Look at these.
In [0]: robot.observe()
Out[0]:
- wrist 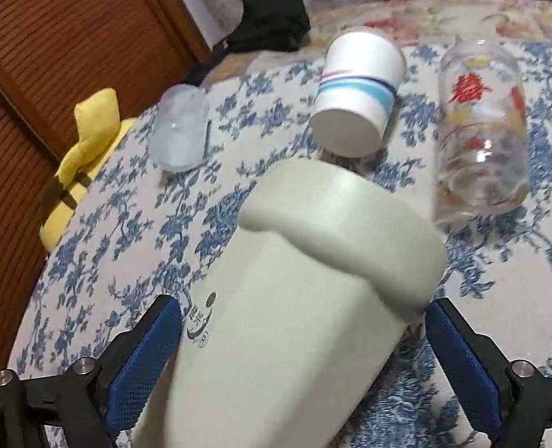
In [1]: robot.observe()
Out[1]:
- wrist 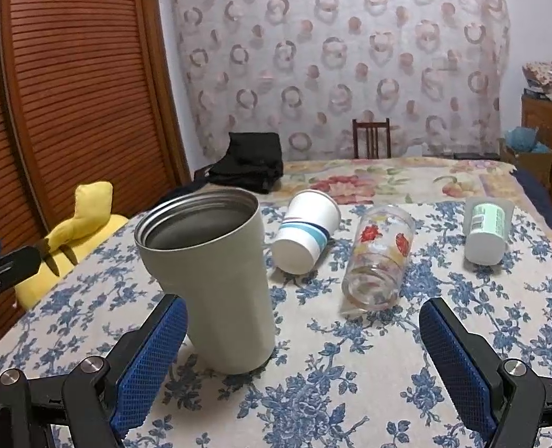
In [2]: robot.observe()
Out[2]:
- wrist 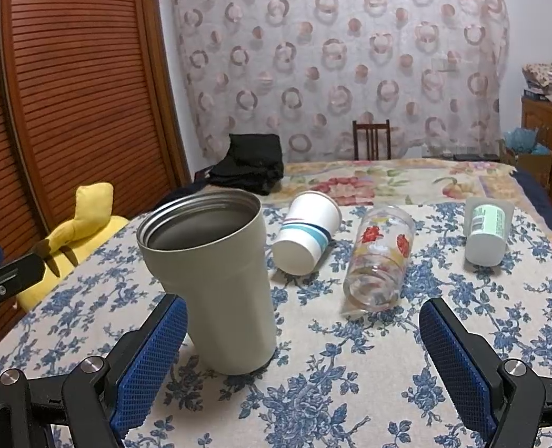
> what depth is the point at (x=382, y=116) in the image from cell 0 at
Roughly 19.7 cm.
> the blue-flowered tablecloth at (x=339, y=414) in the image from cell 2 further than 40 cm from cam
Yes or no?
No.
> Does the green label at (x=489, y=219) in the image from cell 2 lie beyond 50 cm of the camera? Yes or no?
No.
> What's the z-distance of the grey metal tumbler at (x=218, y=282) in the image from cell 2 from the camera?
Roughly 19.5 cm.
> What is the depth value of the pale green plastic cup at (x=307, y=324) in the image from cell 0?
Roughly 9.1 cm.
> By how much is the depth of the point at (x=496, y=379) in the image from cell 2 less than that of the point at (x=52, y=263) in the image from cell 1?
58.2 cm.
